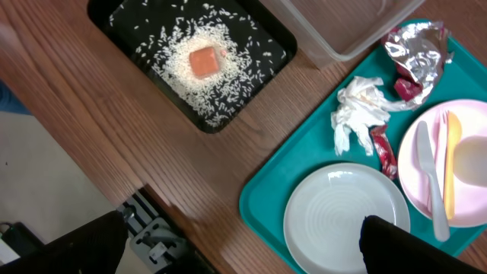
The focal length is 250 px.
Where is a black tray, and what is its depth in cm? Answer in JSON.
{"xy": [130, 30], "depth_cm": 38.7}
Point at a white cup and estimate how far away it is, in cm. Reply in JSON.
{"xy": [474, 161], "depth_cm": 35.6}
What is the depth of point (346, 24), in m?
0.379
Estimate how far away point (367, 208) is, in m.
0.381
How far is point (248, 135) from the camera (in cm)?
39.0
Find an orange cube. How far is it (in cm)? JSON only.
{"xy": [203, 62], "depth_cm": 35.9}
